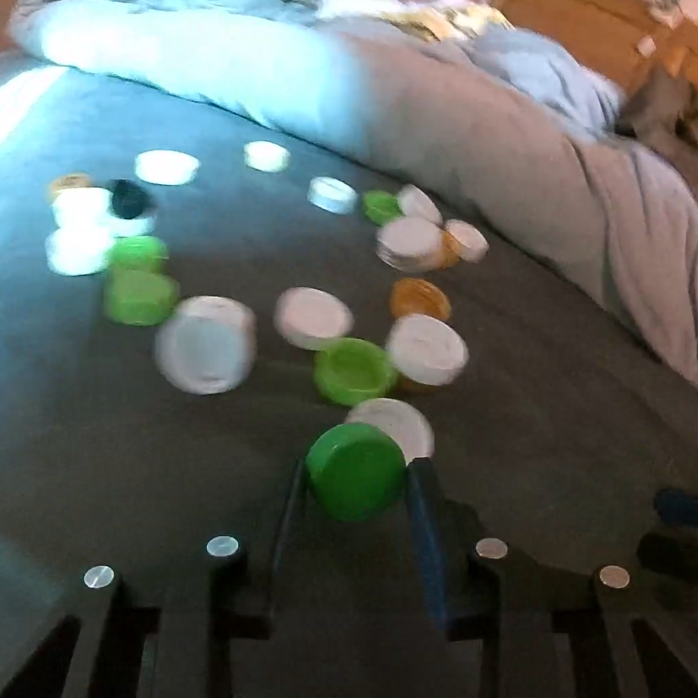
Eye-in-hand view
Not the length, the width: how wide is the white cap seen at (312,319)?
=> about 3.4 cm
